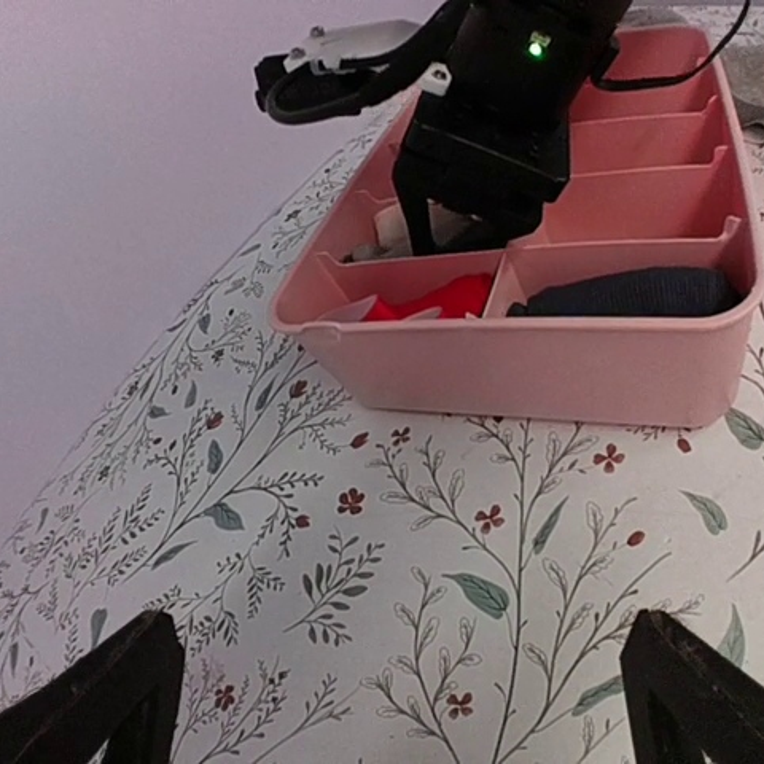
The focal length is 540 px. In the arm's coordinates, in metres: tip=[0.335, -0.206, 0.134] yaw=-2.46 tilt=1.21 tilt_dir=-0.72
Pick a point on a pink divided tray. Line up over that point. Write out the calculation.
Pink divided tray: pixel (658, 194)
Where the gripper would land: (536, 706)
Error right in the image ~ 0.113 m
Error up in the image ~ 0.211 m
Image right, in the arm's axes = (cos(yaw), sin(yaw)) = (cos(-2.46), sin(-2.46)) = (-0.777, -0.630)
Image up, in the arm's axes = (-sin(yaw), cos(yaw)) = (0.630, -0.777)
Move = error right * image right + error up * image up = 0.113 * (-0.777, -0.630) + 0.211 * (0.630, -0.777) = (0.045, -0.235) m
Target = tip + move = (0.335, -0.206) + (0.045, -0.235) = (0.380, -0.441) m
Length of the move = sqrt(0.045**2 + (-0.235)**2) = 0.239 m
Lined up before the move (within 0.02 m)? 0.239 >= 0.02, so no
